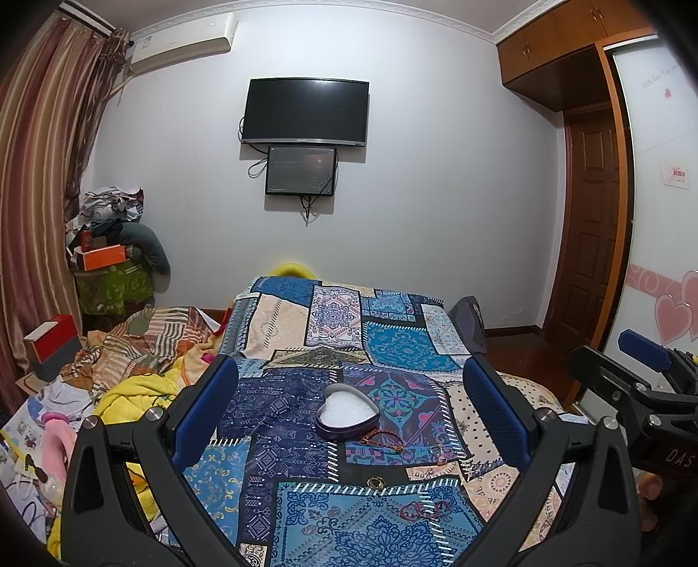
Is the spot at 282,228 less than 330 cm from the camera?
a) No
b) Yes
b
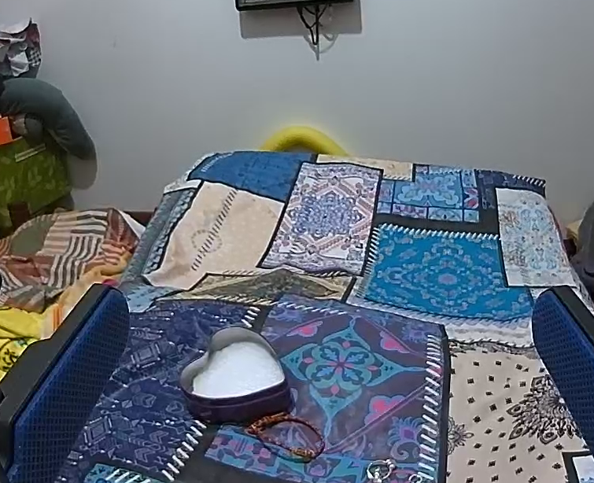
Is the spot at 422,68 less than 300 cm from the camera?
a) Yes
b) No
a
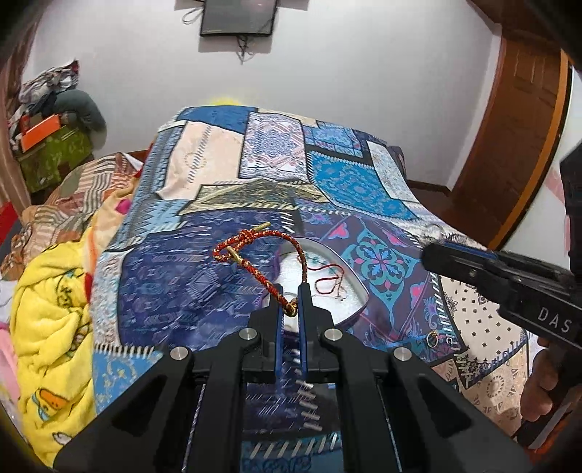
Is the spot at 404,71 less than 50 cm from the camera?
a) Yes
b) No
b
